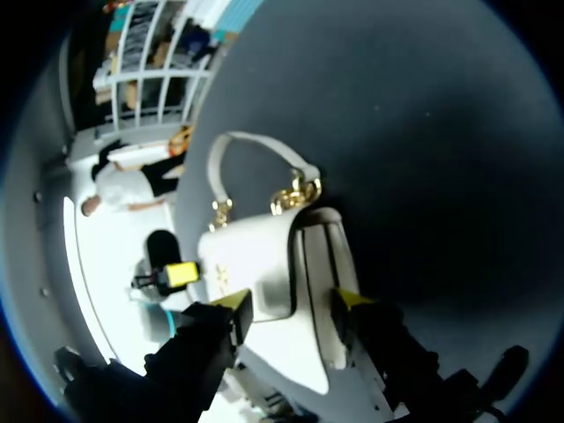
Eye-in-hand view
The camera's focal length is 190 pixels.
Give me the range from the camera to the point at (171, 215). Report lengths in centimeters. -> Roughly 235.2 centimeters.
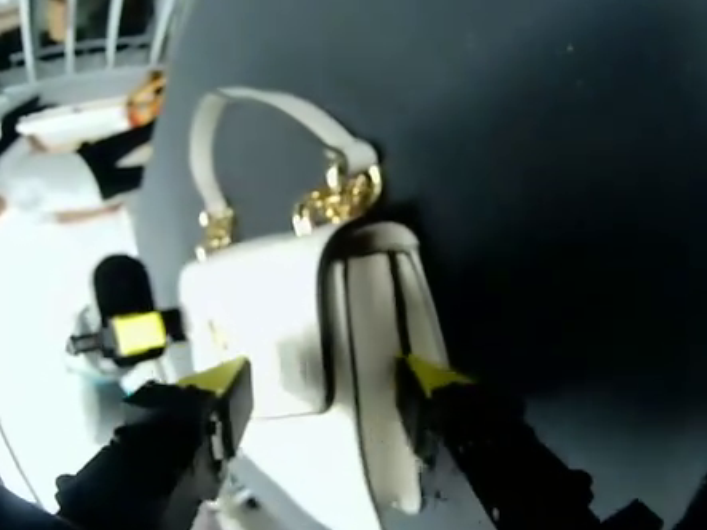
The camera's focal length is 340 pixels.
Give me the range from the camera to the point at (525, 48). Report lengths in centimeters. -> Roughly 7.4 centimeters.
